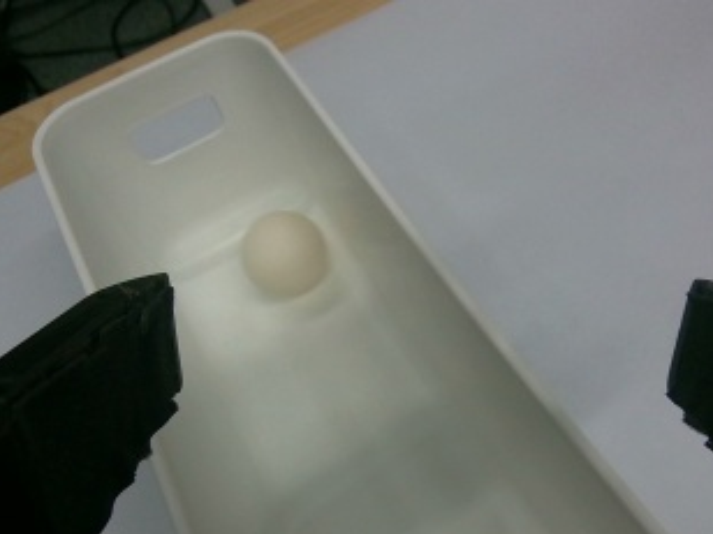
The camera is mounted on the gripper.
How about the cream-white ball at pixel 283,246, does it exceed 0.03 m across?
Yes

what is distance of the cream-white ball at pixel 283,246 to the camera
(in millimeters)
Around 241 mm

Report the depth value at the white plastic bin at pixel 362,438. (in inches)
Around 8.6 in

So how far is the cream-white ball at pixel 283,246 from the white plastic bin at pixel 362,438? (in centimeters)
Around 9.6 cm

